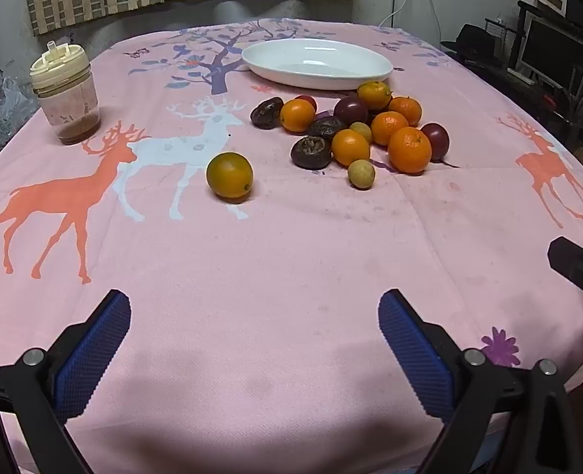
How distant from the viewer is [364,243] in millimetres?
219

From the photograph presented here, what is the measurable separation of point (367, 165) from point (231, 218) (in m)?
0.12

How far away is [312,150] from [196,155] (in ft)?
0.38

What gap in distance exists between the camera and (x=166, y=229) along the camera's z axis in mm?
221

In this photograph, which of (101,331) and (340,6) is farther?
(340,6)

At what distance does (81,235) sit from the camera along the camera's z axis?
0.691 feet

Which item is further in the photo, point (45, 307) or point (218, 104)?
point (218, 104)

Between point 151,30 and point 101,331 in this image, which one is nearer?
point 101,331

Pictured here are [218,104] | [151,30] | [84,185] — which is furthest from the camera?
[151,30]

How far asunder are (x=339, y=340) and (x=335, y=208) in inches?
4.40

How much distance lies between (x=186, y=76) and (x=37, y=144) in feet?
0.89

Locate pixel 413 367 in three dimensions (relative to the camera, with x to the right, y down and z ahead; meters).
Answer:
(0.040, 0.042, 0.085)

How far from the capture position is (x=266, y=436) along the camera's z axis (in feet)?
0.43

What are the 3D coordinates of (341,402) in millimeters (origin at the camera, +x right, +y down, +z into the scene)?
(29, 88, 143)

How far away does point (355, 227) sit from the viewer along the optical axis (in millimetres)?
230

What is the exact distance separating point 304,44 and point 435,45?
1.14m

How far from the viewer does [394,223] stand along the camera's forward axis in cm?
23.4

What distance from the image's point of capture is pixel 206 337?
0.17 meters

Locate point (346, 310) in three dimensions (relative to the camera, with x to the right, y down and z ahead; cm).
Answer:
(3.5, 4.6, 18.3)

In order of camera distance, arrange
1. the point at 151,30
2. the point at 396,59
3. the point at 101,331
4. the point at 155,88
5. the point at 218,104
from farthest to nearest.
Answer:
the point at 151,30 → the point at 396,59 → the point at 155,88 → the point at 218,104 → the point at 101,331

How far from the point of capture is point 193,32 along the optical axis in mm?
646

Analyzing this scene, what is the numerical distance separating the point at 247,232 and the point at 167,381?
0.395 feet

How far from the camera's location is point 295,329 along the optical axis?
174 mm
